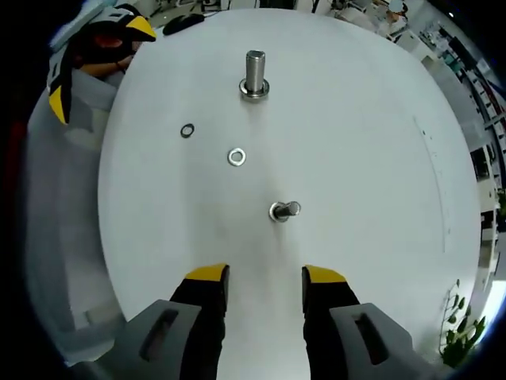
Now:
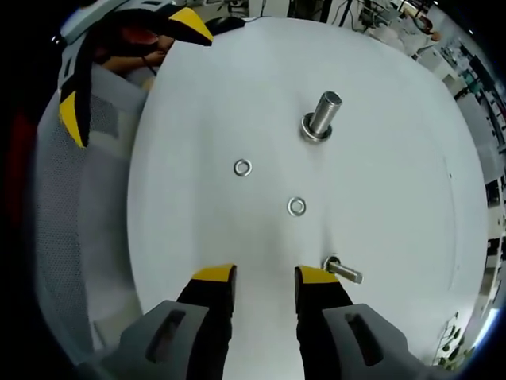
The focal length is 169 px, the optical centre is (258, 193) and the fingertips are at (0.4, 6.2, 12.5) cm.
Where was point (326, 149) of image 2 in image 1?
[268, 108]
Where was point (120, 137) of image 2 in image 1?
[94, 131]
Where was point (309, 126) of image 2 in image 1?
[246, 86]
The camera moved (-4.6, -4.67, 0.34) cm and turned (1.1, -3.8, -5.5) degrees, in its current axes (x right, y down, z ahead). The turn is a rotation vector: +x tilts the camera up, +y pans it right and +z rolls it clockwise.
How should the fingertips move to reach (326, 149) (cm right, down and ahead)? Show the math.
Same point in image 1: (268, 108)
Lens distortion: too large to triangulate
Depth by eye ~ 18.1 cm
Right of the camera ~ 8.0 cm
Down from the camera ~ -5.2 cm
Offset = (right, down, depth) - fingertips = (8.0, -5.2, 18.1) - (0.4, 6.2, 12.5) = (7.6, -11.4, 5.6) cm
Between the fingers? no
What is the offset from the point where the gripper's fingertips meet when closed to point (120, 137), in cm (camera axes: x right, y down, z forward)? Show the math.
Same point in image 1: (94, 131)
Lens distortion: too large to triangulate
Depth by eye ~ 17.9 cm
Right of the camera ~ -20.7 cm
Down from the camera ~ -8.5 cm
Offset = (right, down, depth) - fingertips = (-20.7, -8.5, 17.9) - (0.4, 6.2, 12.5) = (-21.1, -14.7, 5.4) cm
Between the fingers? no
